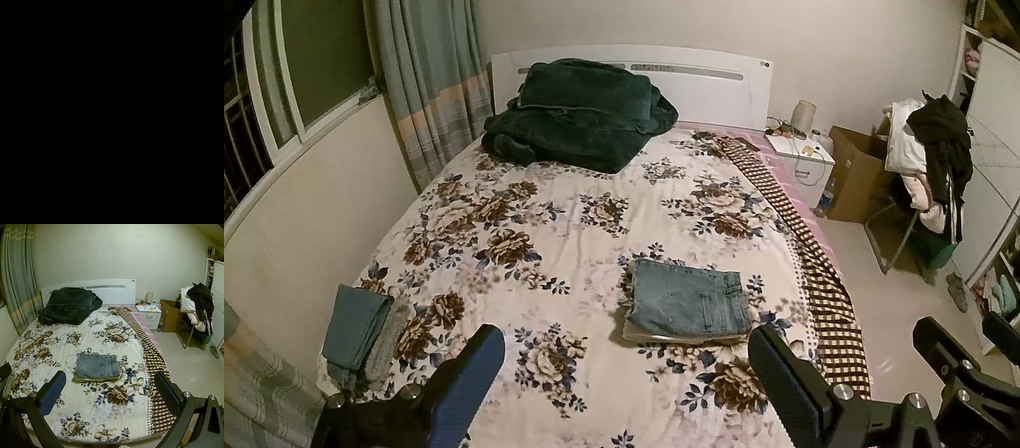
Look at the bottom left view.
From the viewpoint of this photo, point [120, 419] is 51 cm away.
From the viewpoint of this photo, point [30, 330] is 120 cm away.
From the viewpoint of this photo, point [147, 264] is 152 cm away.
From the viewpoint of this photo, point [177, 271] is 155 cm away.
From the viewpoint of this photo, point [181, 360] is 146 cm away.
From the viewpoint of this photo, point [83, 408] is 55 cm away.
